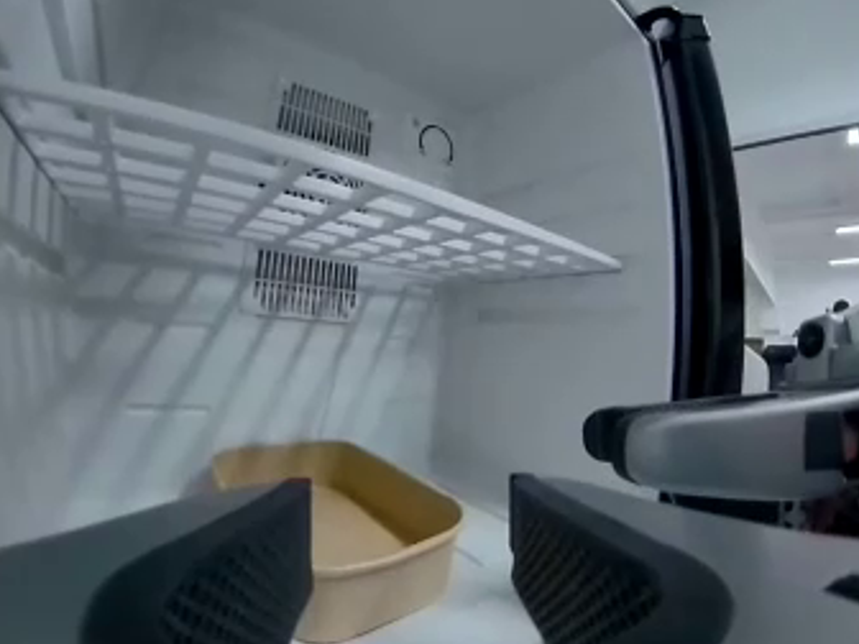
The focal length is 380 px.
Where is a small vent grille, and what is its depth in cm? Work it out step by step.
Position in the image: (290, 287)
Opposite edges: (251, 280), (359, 295)
Span in pixels = √((359 − 251)² + (295 − 280)²) = 109 px
Real span ≈ 9.4 cm
Distance from the camera = focal length × real span ÷ span in pixels = 380 × 9.4 ÷ 109 = 32.8 cm
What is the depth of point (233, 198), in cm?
18.0
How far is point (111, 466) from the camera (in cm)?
21.5
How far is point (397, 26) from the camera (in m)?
0.290
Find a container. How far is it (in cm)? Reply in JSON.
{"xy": [382, 532], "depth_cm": 24.6}
